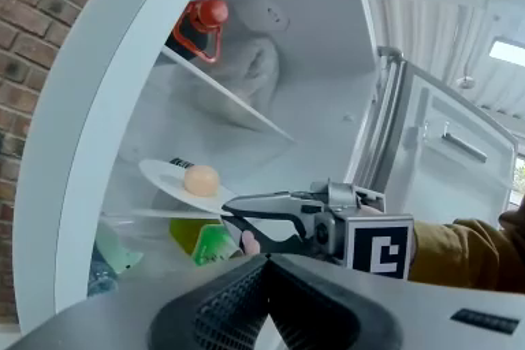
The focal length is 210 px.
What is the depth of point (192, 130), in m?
0.581
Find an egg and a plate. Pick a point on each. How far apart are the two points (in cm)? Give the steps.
Egg: pixel (203, 178), depth ~ 25.6 cm
Plate: pixel (164, 178), depth ~ 24.5 cm
Offset in the image plane ~ 4.8 cm
Depth offset = 25.6 - 24.5 = 1.1 cm
Straight-line distance = sqrt(offset in the image plane**2 + depth offset**2) = sqrt(4.8**2 + 1.1**2) = 4.9 cm
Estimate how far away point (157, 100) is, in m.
0.478
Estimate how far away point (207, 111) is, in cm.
56.7
